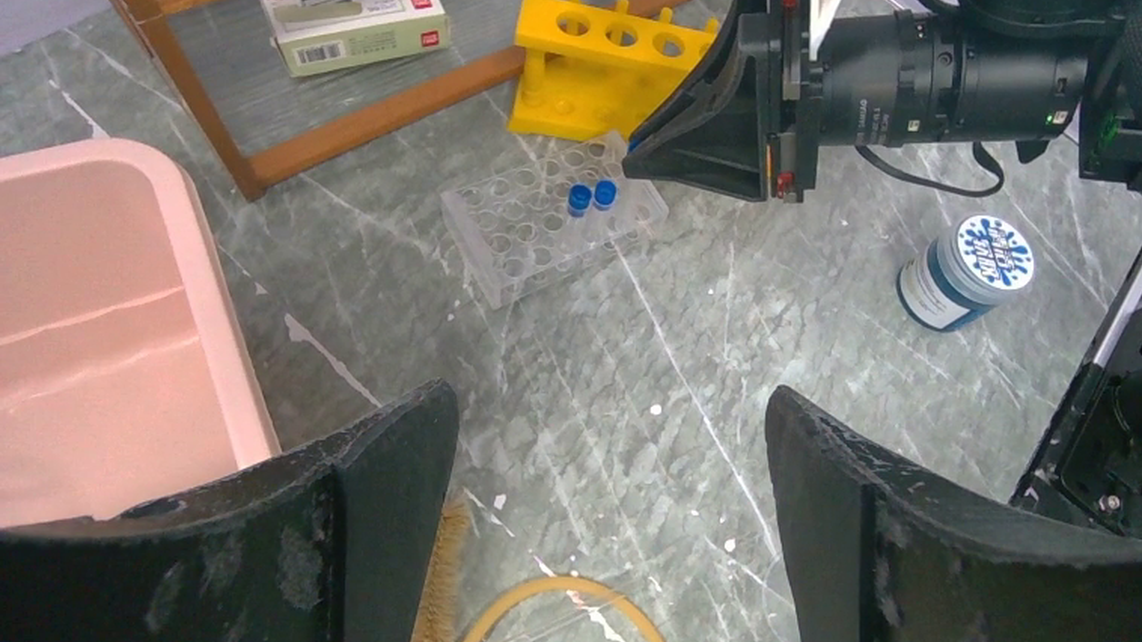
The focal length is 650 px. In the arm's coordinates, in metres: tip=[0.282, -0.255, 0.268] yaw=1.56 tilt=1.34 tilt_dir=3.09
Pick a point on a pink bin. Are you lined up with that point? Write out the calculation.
Pink bin: at (134, 419)
Going straight down, the gripper lands at: (543, 539)
Gap right in the picture ≈ -0.231 m
Gap up in the picture ≈ 0.053 m
Picture right, in the arm's axes = (cos(yaw), sin(yaw)) = (cos(1.56), sin(1.56)) = (0.011, 1.000)
Picture up, in the arm's axes = (-sin(yaw), cos(yaw)) = (-1.000, 0.011)
Move = gap right × picture right + gap up × picture up = -0.231 × (0.011, 1.000) + 0.053 × (-1.000, 0.011) = (-0.056, -0.230) m
New position = tip + move = (0.282, -0.255) + (-0.056, -0.230) = (0.226, -0.485) m
Distance to move = √((-0.056)² + (-0.230)²) = 0.237 m
Lined up (within 0.02 m)? 0.237 ≥ 0.02, so no
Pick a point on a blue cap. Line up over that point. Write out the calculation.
Blue cap: at (604, 190)
Going straight down, the gripper lands at: (543, 539)
Gap right in the picture ≈ 0.016 m
Gap up in the picture ≈ 0.183 m
Picture right, in the arm's axes = (cos(yaw), sin(yaw)) = (cos(1.56), sin(1.56)) = (0.011, 1.000)
Picture up, in the arm's axes = (-sin(yaw), cos(yaw)) = (-1.000, 0.011)
Move = gap right × picture right + gap up × picture up = 0.016 × (0.011, 1.000) + 0.183 × (-1.000, 0.011) = (-0.183, 0.018) m
New position = tip + move = (0.282, -0.255) + (-0.183, 0.018) = (0.099, -0.237) m
Distance to move = √((-0.183)² + 0.018²) = 0.184 m
Lined up to begin with (within 0.02 m)? 0.184 ≥ 0.02, so no
